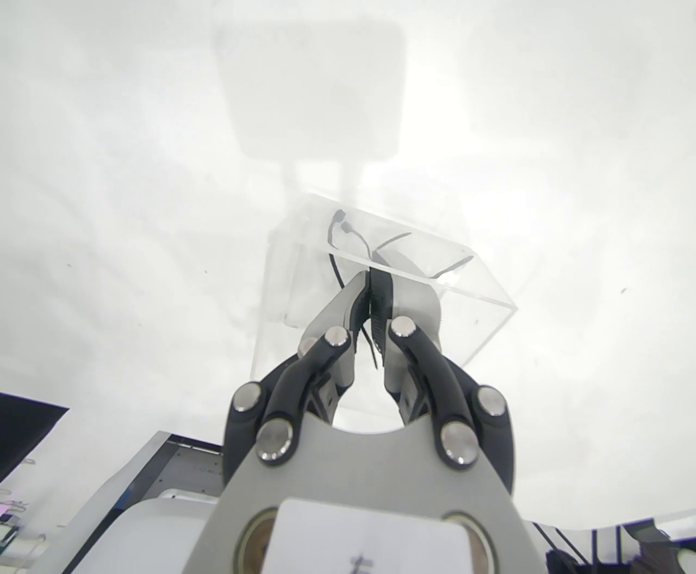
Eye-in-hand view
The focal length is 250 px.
Prompt: Tell me which of the spot at pixel (148, 210) and the spot at pixel (392, 335) sits nearer to the lens.
Response: spot at pixel (392, 335)

Prompt: How big is the depth gap between the spot at pixel (144, 508) and the spot at pixel (520, 144) in inches?
Response: 6.6

Prompt: Quick one: the spot at pixel (535, 496) nearer the lens than the spot at pixel (548, 101)? Write 1 for yes and 0 for no.
Response: 0

Prompt: I want to know how far the spot at pixel (539, 20) is from the camera. Measure in inches.
Response: 3.2

Prompt: Tell me the distance between the spot at pixel (392, 335) and the spot at pixel (539, 20). Measure in inches.
Response: 4.6

Prompt: distance the spot at pixel (144, 508) and the spot at pixel (548, 101)
Measure in inches.
Response: 19.3

